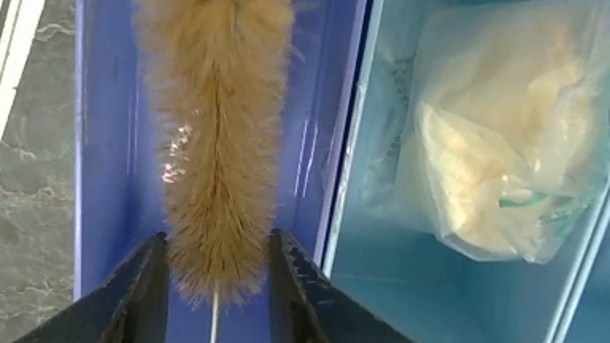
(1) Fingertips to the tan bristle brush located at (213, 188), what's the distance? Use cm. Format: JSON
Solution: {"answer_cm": 2}
